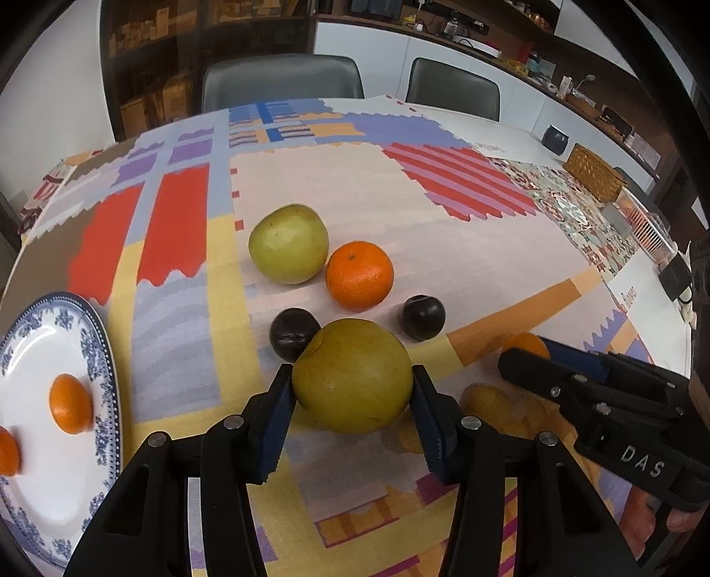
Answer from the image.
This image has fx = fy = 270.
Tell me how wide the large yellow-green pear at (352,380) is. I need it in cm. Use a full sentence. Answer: From the image, the width of the large yellow-green pear at (352,380) is estimated at 4.6 cm.
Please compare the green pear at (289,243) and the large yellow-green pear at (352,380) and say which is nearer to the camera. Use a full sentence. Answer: Looking at the green pear at (289,243) and the large yellow-green pear at (352,380), the camera sits closer to the large yellow-green pear.
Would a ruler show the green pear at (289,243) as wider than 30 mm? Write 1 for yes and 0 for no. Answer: 1
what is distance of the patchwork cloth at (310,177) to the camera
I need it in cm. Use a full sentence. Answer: The distance from the camera to the patchwork cloth at (310,177) is 25.7 cm.
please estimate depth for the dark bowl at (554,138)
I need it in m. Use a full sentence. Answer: From the lens, the dark bowl at (554,138) is about 0.596 m away.
